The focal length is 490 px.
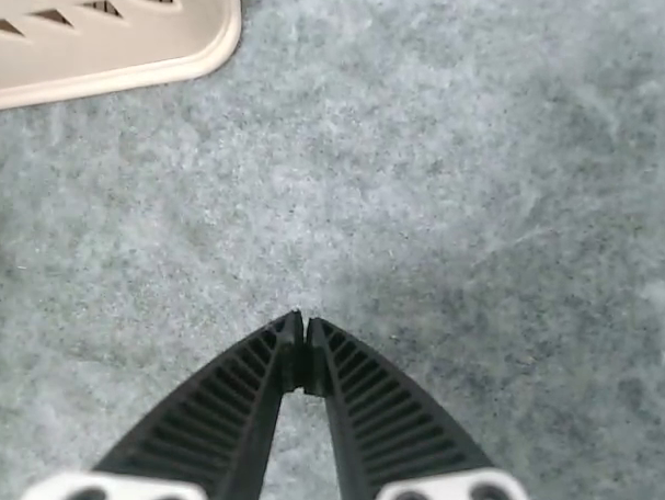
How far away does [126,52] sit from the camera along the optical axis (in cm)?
15.9

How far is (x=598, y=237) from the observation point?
14.0 centimetres

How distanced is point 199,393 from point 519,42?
0.456ft

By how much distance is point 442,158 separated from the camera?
0.501ft

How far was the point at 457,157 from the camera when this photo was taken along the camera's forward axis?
0.498 ft

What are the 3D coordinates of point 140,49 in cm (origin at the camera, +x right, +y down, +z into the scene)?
(-6.1, -6.3, 15.8)

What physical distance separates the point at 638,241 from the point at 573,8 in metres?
0.076

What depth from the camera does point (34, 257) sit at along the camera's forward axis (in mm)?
168

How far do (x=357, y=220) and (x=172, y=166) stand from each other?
2.58 inches

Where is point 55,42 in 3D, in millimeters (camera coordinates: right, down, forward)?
(-83, -62, 149)

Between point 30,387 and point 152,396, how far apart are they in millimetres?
42

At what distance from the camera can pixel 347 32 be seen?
0.544 feet

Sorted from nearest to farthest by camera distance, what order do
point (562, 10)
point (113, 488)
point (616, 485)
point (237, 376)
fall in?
point (113, 488) < point (237, 376) < point (616, 485) < point (562, 10)

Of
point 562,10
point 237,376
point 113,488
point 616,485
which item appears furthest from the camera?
point 562,10

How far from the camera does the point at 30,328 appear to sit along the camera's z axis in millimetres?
163

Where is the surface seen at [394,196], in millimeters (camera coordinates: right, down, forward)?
(19, -17, 153)

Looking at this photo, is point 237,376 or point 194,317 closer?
point 237,376

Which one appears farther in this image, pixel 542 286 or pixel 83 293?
pixel 83 293

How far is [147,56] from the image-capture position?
0.162m

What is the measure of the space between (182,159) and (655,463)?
163 millimetres

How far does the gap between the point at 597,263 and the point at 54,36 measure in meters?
0.170

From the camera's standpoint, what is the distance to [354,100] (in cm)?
16.1

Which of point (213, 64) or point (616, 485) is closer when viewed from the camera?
point (616, 485)
